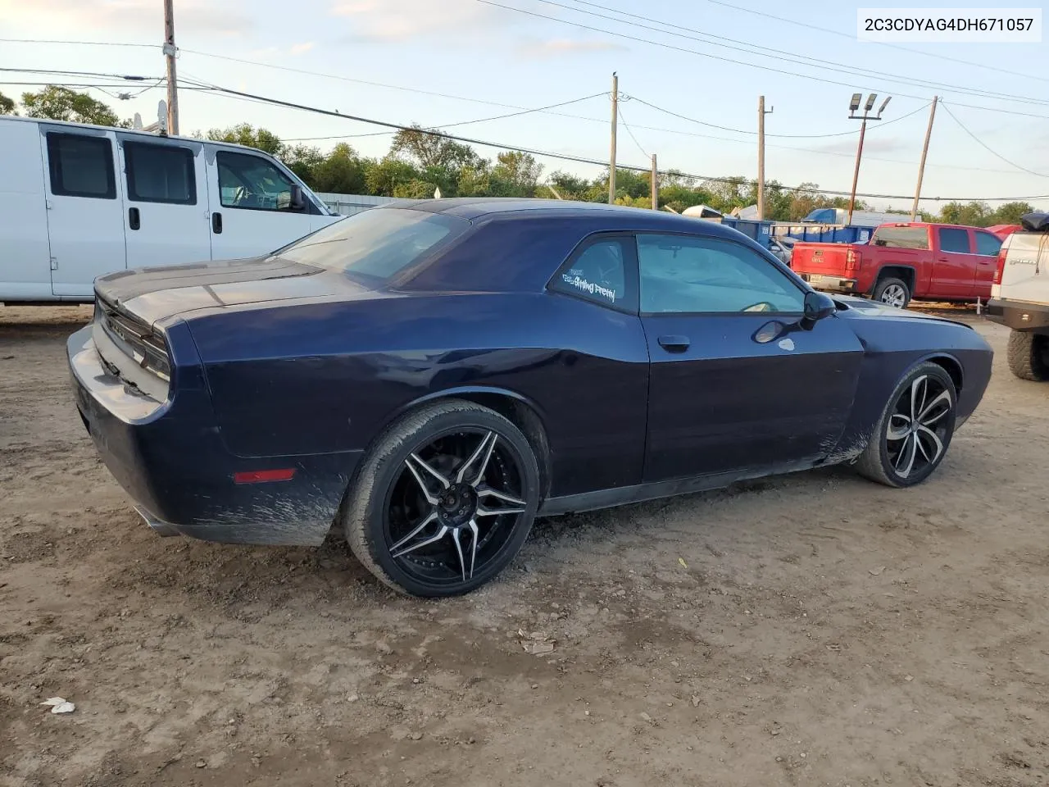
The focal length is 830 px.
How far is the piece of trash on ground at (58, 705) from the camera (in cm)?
234.6
